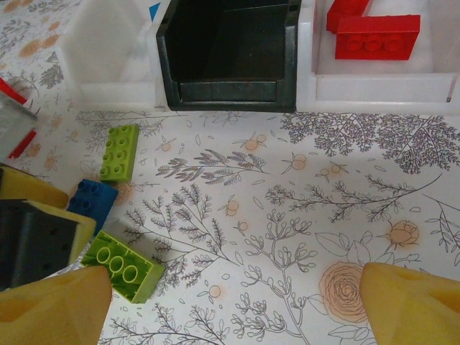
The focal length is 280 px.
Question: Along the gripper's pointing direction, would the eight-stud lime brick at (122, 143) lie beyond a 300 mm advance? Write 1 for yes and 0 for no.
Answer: 0

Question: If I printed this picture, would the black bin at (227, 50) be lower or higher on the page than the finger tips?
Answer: Higher

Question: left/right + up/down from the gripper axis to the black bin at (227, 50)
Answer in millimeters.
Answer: Left: 4 mm and up: 63 mm

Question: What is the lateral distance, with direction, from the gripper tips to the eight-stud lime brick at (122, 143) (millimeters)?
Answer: Left: 115 mm

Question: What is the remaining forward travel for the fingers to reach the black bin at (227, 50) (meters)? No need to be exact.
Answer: ~0.27 m

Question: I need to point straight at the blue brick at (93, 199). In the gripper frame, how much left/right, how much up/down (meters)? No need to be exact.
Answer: Left: 0.13 m and down: 0.06 m

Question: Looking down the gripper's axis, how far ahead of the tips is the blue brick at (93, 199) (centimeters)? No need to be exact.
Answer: ~16 cm

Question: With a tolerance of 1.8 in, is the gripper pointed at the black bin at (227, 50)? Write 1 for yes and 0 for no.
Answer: 0

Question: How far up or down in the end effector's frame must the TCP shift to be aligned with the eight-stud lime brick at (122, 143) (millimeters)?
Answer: Down: 25 mm

